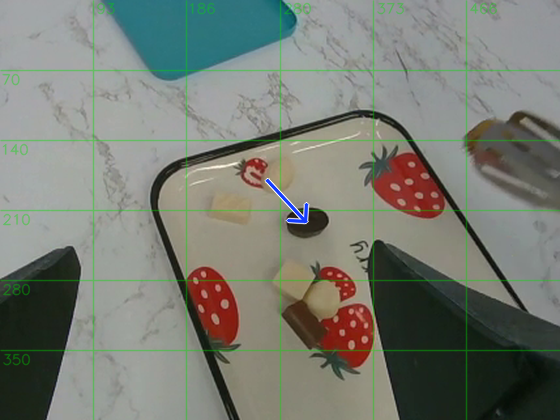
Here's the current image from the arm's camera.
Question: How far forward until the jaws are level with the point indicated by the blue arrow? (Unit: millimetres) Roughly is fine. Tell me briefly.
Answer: 184 millimetres forward.

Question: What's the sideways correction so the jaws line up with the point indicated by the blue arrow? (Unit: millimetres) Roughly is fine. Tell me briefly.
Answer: It comes to 71 millimetres right.

